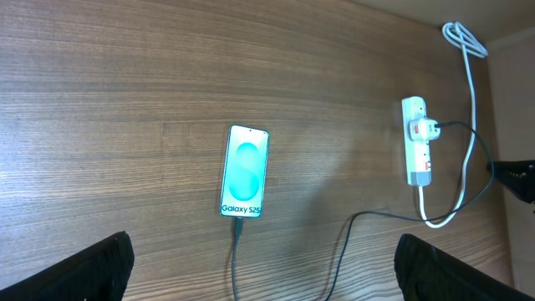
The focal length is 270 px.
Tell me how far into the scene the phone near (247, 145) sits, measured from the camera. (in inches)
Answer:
17.6
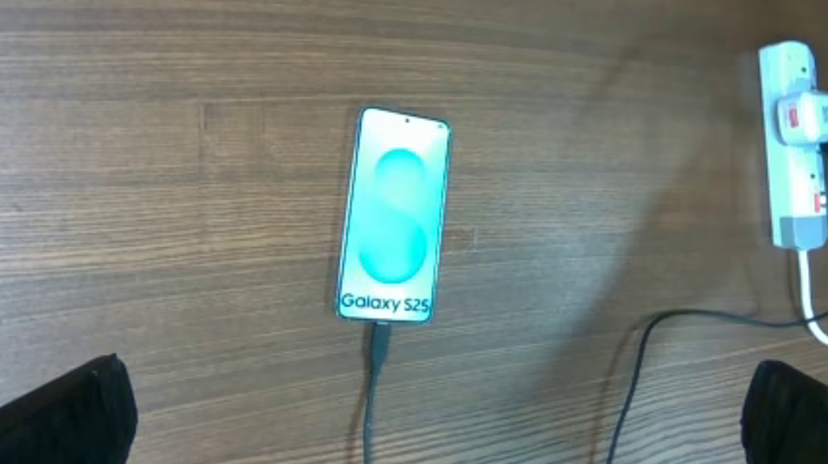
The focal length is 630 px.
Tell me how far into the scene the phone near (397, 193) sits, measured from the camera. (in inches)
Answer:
17.5
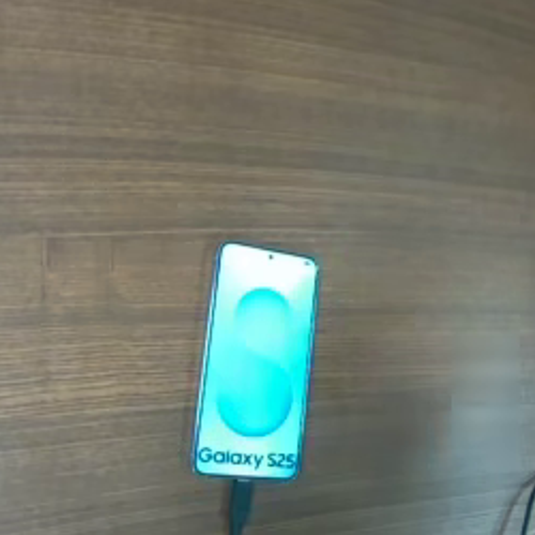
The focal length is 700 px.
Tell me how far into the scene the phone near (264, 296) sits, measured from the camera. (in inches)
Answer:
17.6
